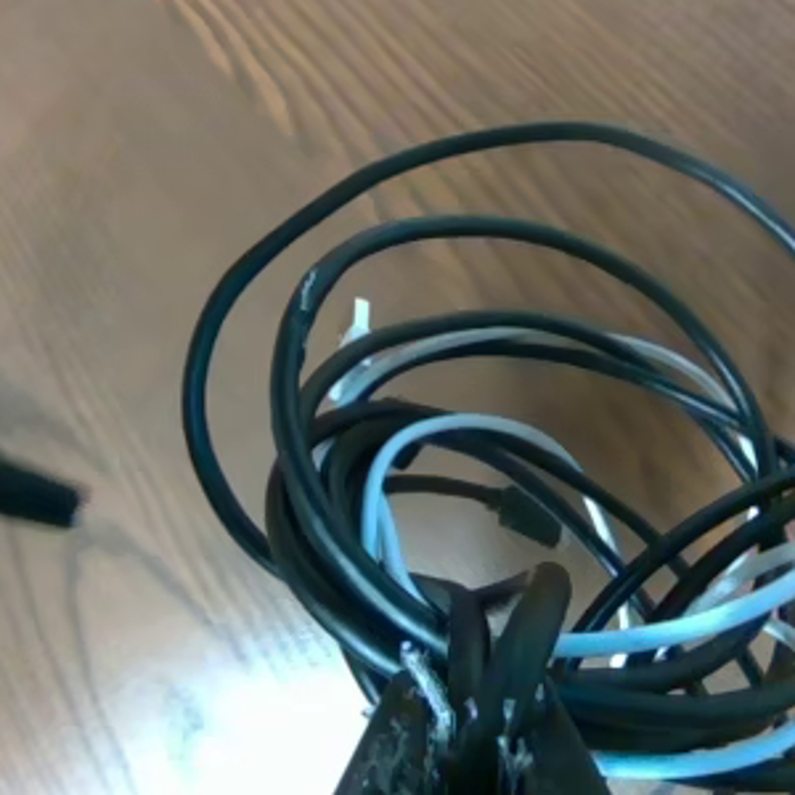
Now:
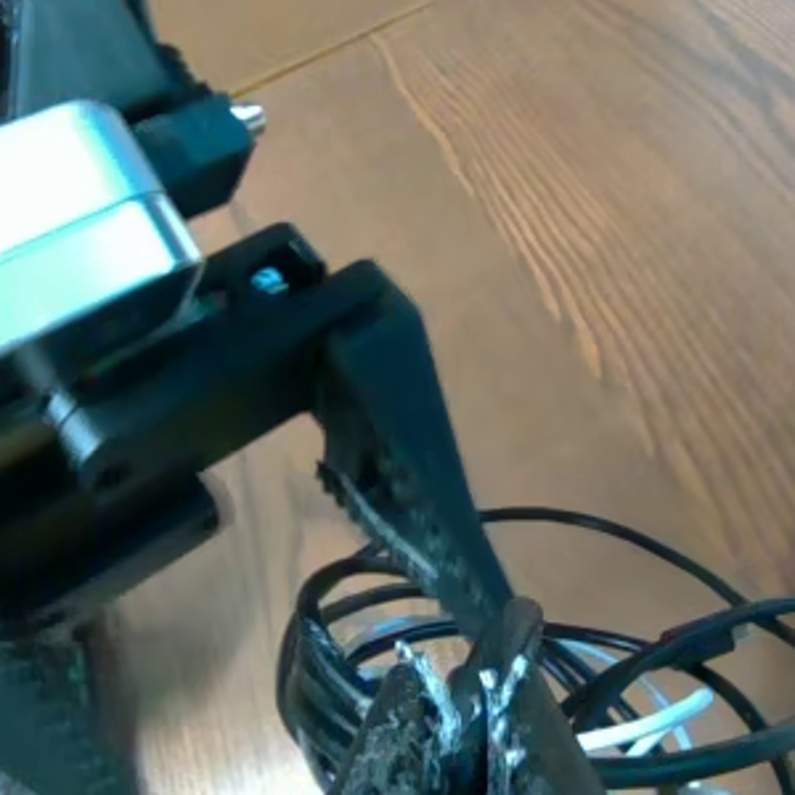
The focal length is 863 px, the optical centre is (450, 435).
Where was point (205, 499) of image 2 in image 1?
moved
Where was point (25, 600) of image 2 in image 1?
moved
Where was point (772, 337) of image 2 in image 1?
[494, 12]
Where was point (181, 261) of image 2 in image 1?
moved
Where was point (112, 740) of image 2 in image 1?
out of view
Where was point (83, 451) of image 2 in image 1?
moved
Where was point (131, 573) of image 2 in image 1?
moved
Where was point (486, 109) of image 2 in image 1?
out of view
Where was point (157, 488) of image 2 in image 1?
moved
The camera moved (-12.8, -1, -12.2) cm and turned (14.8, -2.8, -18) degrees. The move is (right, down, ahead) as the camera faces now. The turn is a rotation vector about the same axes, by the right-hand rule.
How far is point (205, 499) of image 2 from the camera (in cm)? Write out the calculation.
In image 1: it moved, so can't triangulate
Depth by eye: about 19.7 cm
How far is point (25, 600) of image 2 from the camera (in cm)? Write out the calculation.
In image 1: it moved, so can't triangulate
Depth by eye: about 17.8 cm
